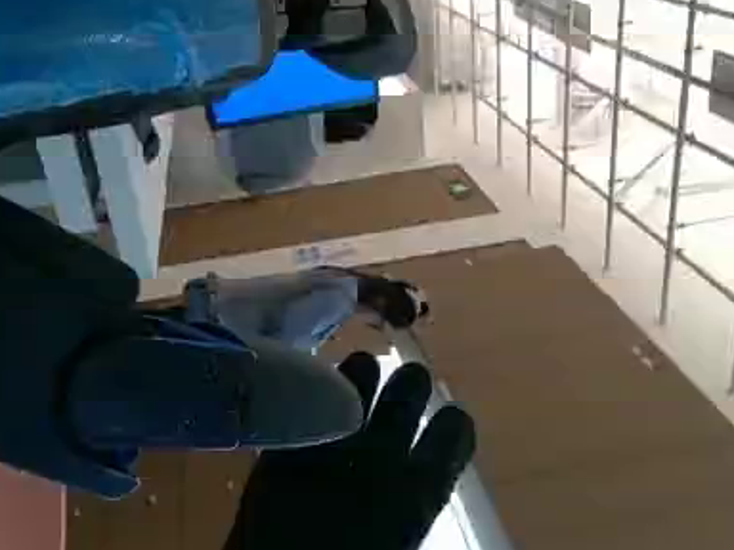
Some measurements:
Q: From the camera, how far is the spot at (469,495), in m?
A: Around 2.35m
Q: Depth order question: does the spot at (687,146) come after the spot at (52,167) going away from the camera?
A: Yes
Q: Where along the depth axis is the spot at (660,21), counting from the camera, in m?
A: Around 3.22m
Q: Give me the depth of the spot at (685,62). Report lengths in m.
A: Around 3.09m
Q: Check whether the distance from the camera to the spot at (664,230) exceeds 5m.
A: No
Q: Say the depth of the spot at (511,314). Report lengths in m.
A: Around 3.15m
